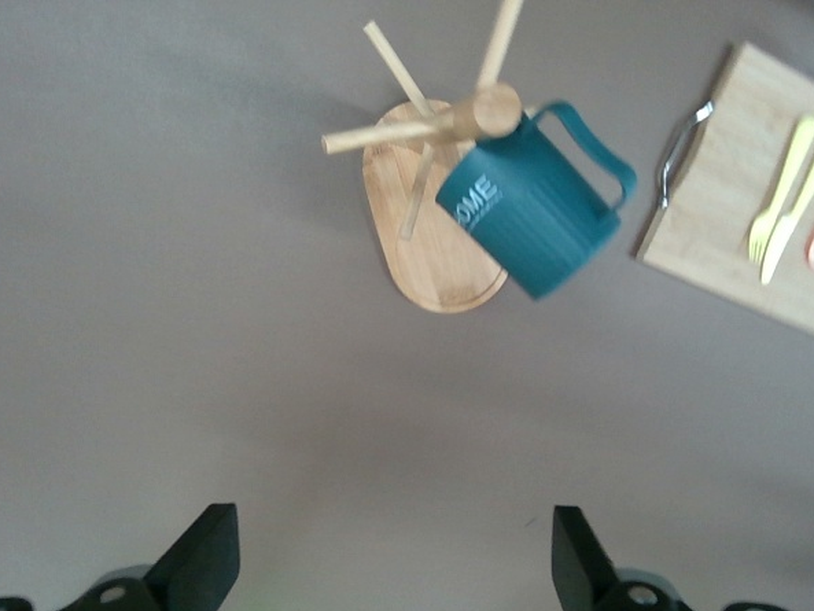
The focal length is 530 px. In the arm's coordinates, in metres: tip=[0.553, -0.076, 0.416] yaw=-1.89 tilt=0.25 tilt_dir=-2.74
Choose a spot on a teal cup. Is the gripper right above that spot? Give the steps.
Teal cup: pixel (514, 192)
Where the gripper would land: (352, 290)
Offset right in the image ≈ 0.092 m
Offset up in the image ≈ 0.100 m
Image right, in the arm's axes = (cos(yaw), sin(yaw)) = (cos(-1.89), sin(-1.89)) = (-0.314, -0.949)
Image up, in the arm's axes = (-sin(yaw), cos(yaw)) = (0.949, -0.314)
Move = offset right × image right + offset up × image up = 0.092 × (-0.314, -0.949) + 0.100 × (0.949, -0.314) = (0.066, -0.119) m
Goal = tip + move = (0.553, -0.076) + (0.066, -0.119) = (0.619, -0.195) m
Length of the move = √(0.066² + (-0.119)²) = 0.136 m
Lined up (within 0.02 m)? 0.136 ≥ 0.02, so no
